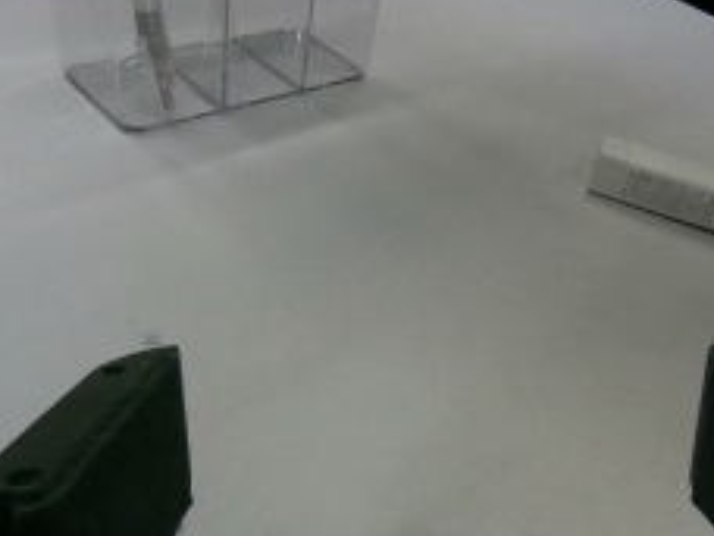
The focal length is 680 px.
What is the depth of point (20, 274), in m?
0.201
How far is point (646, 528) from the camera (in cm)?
17.9
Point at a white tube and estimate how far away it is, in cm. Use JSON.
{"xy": [643, 177], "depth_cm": 28.1}
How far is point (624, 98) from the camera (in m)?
0.375
